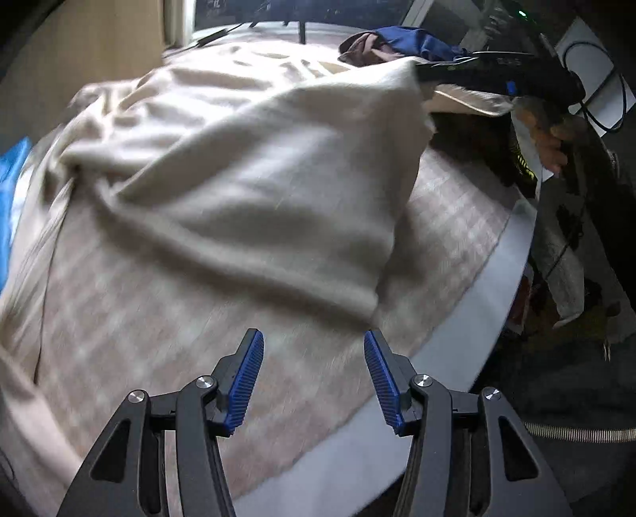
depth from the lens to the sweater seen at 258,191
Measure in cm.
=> Approx. 18.5cm
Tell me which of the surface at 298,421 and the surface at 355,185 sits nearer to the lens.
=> The surface at 298,421
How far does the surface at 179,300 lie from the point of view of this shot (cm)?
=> Approx. 16.2cm
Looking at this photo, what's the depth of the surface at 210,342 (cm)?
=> Approx. 15.8cm
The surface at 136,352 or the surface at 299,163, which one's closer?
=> The surface at 136,352
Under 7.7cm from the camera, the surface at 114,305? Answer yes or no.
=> No
